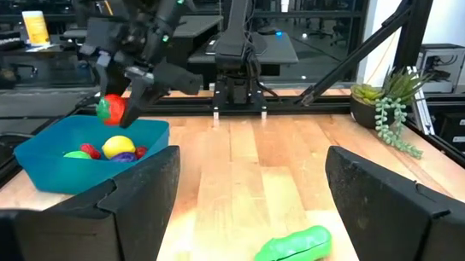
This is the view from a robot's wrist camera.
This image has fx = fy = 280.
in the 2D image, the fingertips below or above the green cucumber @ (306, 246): above
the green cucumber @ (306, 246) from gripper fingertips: 21.1 cm
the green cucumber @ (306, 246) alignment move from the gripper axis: 6.5 cm to the right and 16.5 cm down
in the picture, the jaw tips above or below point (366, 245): above
